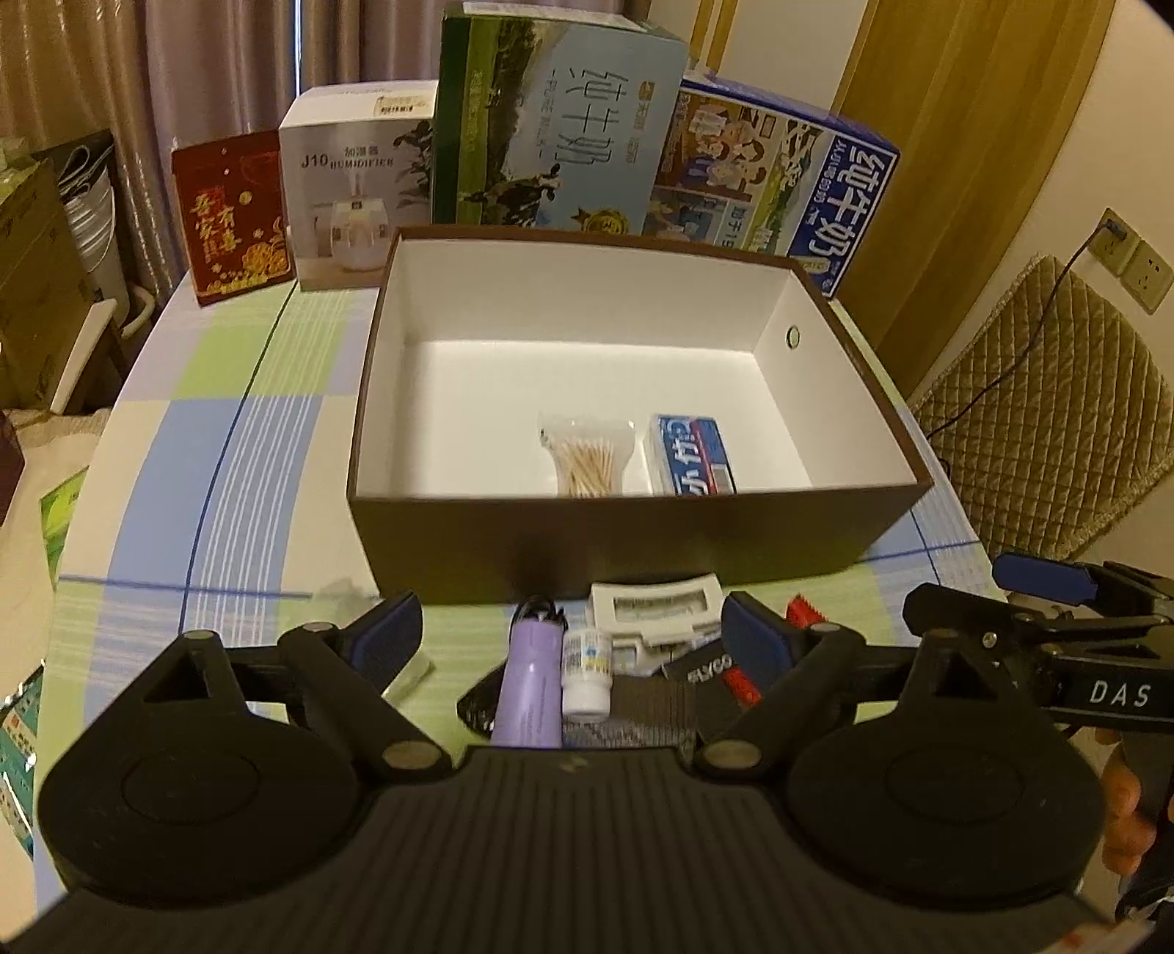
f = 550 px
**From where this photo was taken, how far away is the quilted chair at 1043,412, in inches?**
25.2

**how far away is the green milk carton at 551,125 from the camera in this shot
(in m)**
0.396

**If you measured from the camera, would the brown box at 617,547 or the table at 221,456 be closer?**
brown box

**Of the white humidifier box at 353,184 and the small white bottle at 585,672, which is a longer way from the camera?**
white humidifier box

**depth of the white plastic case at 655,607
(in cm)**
32.8

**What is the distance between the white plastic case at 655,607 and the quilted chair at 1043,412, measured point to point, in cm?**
79.5

